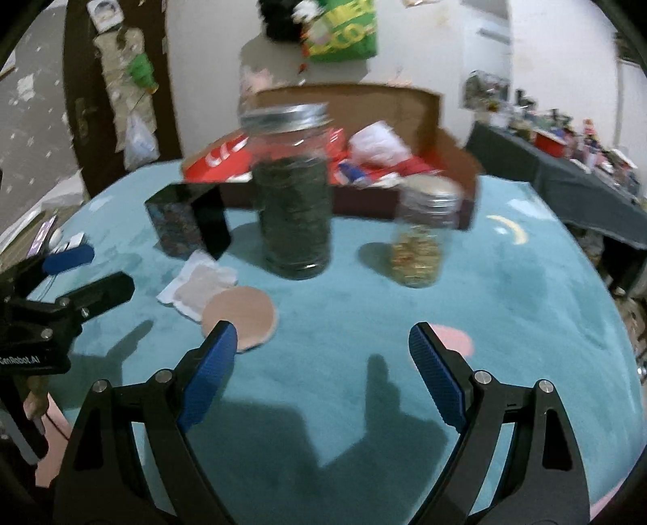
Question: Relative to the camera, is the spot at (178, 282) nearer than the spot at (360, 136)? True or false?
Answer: true

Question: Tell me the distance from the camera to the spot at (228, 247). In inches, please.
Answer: around 9.0 inches

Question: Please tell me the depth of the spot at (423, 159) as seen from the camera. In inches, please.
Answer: around 16.2 inches

